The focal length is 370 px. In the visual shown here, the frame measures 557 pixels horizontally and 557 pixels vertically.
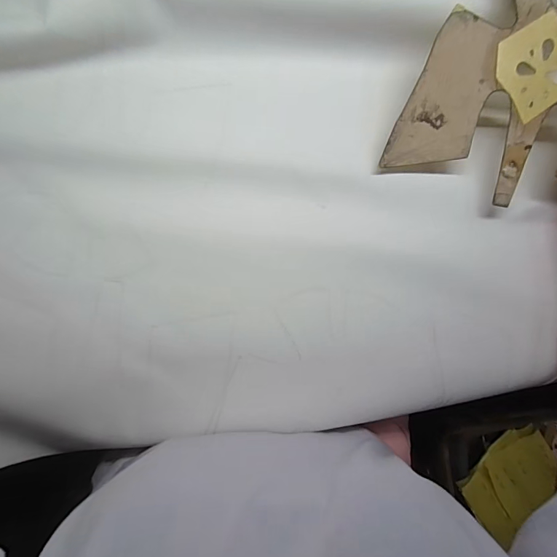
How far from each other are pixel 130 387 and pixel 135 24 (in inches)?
12.51

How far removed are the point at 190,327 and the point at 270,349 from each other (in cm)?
7.6

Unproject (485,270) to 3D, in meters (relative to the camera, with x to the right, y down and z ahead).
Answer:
(0.208, -0.008, 0.359)

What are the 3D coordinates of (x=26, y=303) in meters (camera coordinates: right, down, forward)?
(-0.215, 0.021, 0.319)

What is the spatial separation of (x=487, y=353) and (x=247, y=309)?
0.241 m

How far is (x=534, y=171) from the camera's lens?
33.9cm

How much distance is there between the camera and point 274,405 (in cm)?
33.7

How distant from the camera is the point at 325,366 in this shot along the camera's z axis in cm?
34.2

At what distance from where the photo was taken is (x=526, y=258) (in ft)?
1.167

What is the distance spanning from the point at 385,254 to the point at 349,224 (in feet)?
0.154

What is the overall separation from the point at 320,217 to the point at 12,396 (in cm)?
31.4

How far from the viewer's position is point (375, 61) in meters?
0.334

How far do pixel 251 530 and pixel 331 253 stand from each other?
228 mm

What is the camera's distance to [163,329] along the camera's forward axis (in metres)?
0.333

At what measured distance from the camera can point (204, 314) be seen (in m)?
0.332

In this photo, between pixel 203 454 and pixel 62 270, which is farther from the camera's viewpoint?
pixel 62 270

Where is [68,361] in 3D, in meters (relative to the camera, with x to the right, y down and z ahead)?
(-0.182, 0.073, 0.324)

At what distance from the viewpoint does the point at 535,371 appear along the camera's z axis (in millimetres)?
359

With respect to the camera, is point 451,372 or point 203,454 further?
point 451,372

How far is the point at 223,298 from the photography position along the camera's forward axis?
334 mm
